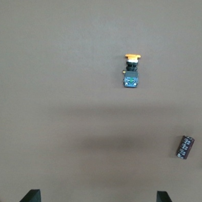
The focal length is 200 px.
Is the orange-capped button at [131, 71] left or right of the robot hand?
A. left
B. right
B
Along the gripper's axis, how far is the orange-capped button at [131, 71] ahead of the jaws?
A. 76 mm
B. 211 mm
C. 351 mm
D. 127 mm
C
